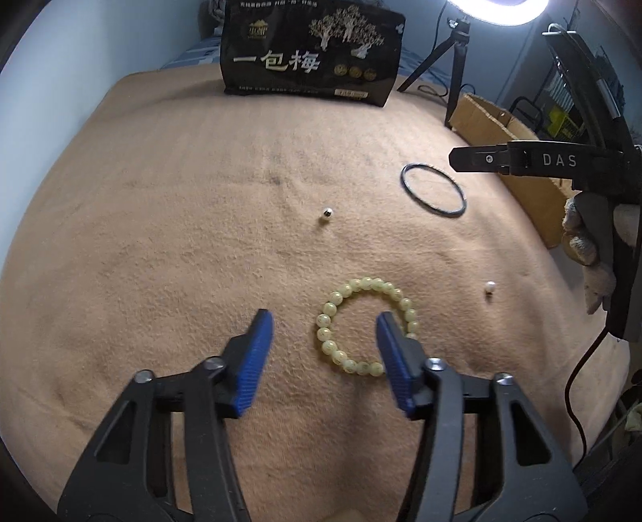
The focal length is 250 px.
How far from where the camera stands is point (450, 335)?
0.453 feet

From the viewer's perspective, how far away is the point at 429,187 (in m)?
0.213

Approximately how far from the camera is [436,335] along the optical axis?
13.7 cm

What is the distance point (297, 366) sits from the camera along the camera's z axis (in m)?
0.118

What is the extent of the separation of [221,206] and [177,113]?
0.608 ft

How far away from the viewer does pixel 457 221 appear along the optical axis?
0.638 feet

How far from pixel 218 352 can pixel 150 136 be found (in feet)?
0.783

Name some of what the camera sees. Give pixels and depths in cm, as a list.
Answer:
- tan blanket (160, 240): 14.0 cm

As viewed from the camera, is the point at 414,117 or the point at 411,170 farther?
the point at 414,117

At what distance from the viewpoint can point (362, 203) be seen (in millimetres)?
186

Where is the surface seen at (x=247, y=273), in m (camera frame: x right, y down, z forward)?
(-0.044, 0.012, 0.140)

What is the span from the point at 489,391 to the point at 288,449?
96 mm

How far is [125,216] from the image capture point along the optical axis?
0.144m

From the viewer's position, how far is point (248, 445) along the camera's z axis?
0.301 feet

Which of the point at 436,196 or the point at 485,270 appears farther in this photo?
the point at 436,196

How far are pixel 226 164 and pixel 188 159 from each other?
0.039 meters

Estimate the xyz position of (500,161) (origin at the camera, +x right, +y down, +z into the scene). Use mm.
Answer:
(112, -58, 118)

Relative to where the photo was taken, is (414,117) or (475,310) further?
(414,117)
